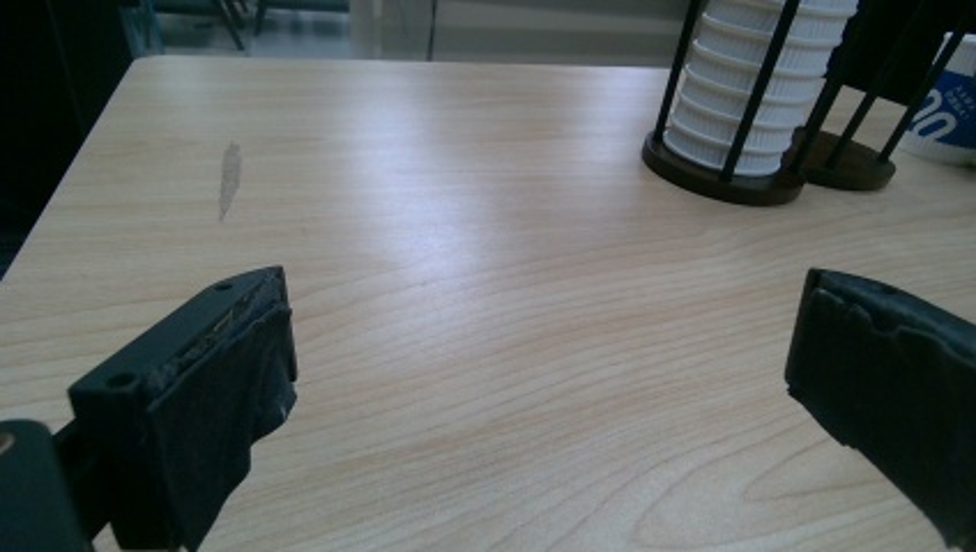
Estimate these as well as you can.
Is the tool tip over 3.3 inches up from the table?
nope
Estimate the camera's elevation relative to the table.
It's 5.1 inches up.
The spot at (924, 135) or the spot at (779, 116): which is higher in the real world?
The spot at (779, 116) is higher.
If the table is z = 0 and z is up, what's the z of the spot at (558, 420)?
Its height is 0.0 inches.
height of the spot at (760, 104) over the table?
It's 2.2 inches up.
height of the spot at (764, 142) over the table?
It's 1.4 inches up.
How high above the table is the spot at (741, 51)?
Its height is 3.2 inches.
